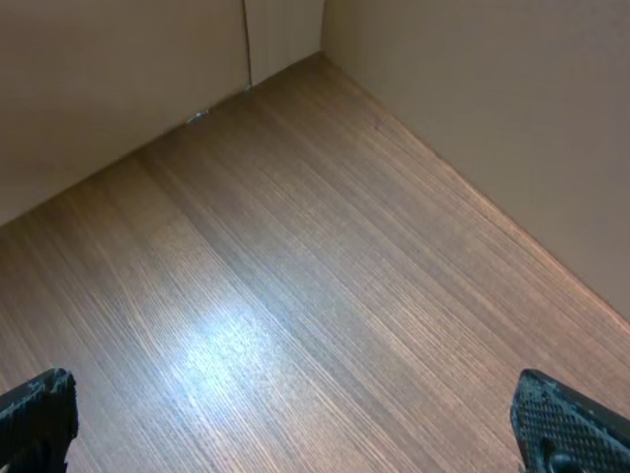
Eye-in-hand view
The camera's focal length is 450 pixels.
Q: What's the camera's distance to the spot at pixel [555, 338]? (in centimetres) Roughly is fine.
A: 45 cm.
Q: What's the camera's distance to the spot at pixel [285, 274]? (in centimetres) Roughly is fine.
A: 46 cm.
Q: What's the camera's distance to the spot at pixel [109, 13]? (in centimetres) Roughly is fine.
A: 39 cm.
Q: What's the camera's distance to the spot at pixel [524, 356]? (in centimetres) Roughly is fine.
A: 44 cm.
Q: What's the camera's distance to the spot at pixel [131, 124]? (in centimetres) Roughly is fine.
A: 50 cm.
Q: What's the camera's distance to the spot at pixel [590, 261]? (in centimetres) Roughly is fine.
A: 45 cm.
